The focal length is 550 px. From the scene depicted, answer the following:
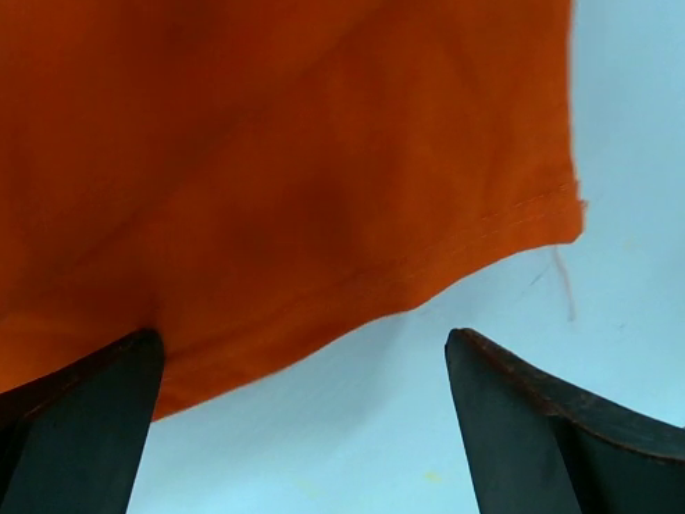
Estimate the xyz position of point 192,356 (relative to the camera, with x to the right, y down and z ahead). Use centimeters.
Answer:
(-4.2, 2.7, 14.8)

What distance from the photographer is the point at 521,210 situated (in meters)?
0.170

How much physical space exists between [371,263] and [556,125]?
0.067m

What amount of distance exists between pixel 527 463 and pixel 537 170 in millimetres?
99

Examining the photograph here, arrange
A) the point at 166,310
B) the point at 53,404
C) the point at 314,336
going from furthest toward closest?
the point at 314,336, the point at 166,310, the point at 53,404

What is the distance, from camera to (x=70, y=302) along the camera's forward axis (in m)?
0.132

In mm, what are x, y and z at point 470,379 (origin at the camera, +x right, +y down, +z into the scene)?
(30, 29, 129)

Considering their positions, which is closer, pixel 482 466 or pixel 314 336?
pixel 482 466

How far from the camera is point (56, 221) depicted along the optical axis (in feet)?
0.394

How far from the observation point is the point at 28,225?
11.8cm

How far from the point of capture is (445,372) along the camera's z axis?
0.196 metres

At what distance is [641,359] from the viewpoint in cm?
23.9

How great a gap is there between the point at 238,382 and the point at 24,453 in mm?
83

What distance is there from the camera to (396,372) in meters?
0.188

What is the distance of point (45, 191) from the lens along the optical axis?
116mm

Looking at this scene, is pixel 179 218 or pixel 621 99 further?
pixel 621 99

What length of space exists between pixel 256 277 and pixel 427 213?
0.170 ft

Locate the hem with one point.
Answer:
(355, 303)
